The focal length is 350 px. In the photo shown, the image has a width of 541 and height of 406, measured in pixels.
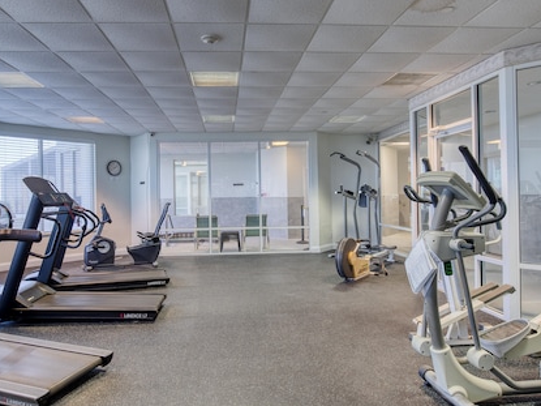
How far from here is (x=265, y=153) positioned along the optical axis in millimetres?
8309

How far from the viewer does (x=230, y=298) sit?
15.0ft

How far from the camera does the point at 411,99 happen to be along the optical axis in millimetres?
5702

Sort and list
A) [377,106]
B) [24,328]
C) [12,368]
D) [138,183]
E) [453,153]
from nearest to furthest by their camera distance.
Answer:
[12,368] → [24,328] → [453,153] → [377,106] → [138,183]

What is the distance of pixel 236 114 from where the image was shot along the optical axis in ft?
20.1

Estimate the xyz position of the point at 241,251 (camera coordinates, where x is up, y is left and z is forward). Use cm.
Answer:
(-111, 70, 809)

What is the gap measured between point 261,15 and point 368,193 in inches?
201

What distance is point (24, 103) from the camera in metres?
4.94

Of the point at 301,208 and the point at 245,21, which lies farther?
the point at 301,208

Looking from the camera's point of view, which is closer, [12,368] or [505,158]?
[12,368]

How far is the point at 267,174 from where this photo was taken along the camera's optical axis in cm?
832

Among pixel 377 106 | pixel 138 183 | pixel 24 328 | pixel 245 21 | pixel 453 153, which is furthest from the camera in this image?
pixel 138 183

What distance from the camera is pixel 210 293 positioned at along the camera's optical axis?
4.82 metres

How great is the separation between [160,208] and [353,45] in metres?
5.87

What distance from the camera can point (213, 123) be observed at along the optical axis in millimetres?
6863

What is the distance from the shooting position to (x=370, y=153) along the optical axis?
8.95 meters

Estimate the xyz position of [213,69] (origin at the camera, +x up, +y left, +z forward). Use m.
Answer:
(1.53, 0.67, 3.89)

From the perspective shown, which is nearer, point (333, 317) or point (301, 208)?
point (333, 317)

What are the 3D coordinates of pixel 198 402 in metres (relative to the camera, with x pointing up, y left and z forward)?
(-1.30, 0.48, 2.27)

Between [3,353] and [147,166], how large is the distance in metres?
5.63

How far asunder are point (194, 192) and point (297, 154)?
266cm

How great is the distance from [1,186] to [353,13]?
263 inches

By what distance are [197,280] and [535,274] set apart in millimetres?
4290
